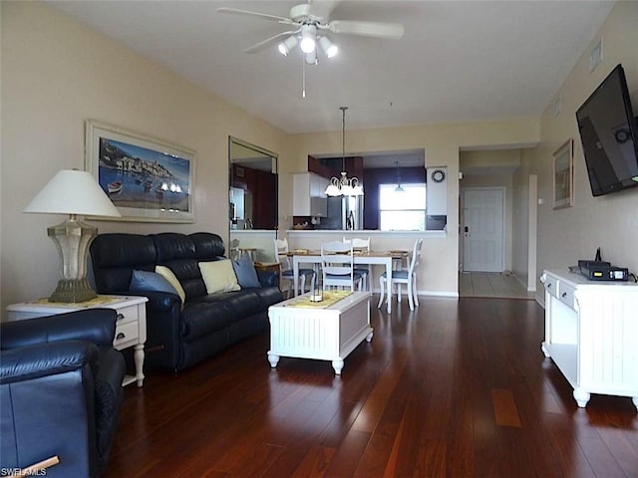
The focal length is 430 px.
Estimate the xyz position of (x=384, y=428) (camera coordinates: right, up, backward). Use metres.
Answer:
(0.34, -0.98, -2.22)

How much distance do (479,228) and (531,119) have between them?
14.2 feet

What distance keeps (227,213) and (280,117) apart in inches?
69.6

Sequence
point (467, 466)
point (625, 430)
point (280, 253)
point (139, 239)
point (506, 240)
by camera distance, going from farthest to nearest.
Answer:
point (506, 240), point (280, 253), point (139, 239), point (625, 430), point (467, 466)

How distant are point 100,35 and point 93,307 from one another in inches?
92.1

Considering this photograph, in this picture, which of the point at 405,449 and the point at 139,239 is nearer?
the point at 405,449

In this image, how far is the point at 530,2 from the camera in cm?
307

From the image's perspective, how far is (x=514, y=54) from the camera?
157 inches

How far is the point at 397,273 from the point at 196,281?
2.73 meters

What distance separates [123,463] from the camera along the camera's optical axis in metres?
1.89

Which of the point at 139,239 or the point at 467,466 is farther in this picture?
the point at 139,239

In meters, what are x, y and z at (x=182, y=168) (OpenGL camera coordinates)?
(-1.44, 0.74, -4.55)

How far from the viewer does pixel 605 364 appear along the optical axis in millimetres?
2469

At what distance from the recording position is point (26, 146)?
2.93 m

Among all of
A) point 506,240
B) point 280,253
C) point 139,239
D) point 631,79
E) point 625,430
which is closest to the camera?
point 625,430

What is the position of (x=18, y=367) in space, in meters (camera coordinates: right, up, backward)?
(-1.04, -0.45, -1.49)

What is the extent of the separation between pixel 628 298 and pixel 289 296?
482 centimetres

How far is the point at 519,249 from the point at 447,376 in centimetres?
619

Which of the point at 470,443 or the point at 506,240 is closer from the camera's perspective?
the point at 470,443

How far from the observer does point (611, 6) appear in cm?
309

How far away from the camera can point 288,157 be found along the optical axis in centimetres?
733

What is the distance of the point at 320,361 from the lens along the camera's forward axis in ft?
11.1

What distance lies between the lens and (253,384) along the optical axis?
9.39 ft
